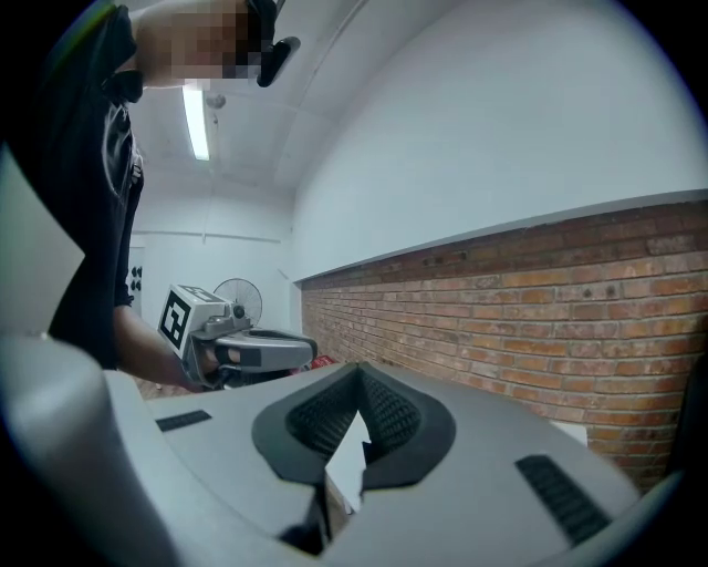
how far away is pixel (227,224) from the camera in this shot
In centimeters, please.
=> 223.7 centimeters
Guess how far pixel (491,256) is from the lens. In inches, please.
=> 21.1 inches
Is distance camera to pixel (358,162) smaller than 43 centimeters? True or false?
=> false
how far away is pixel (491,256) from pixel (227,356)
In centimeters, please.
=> 78.7 centimeters
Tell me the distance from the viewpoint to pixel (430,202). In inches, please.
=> 24.1 inches
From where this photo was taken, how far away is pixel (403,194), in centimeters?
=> 73.4 centimeters
